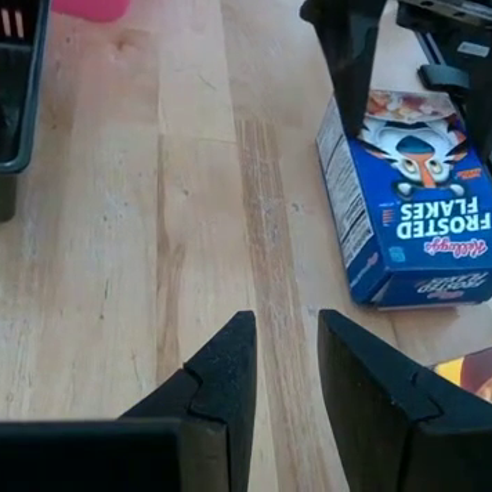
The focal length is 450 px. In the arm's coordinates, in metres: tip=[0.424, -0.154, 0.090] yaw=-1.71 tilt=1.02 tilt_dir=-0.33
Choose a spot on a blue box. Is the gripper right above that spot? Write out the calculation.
Blue box: at (434, 250)
Going straight down, the gripper lands at: (205, 423)
Error right in the image: about 0.094 m
Error up in the image: about 0.071 m
Image right, in the arm's axes = (cos(yaw), sin(yaw)) = (cos(-1.71), sin(-1.71)) = (-0.139, -0.990)
Image up, in the arm's axes = (-sin(yaw), cos(yaw)) = (0.990, -0.139)
Move = error right * image right + error up * image up = 0.094 * (-0.139, -0.990) + 0.071 * (0.990, -0.139) = (0.057, -0.103) m
New position = tip + move = (0.424, -0.154) + (0.057, -0.103) = (0.481, -0.257) m
Distance to move = sqrt(0.057^2 + (-0.103)^2) = 0.118 m
Lined up (within 0.02 m)? 0.118 >= 0.02, so no
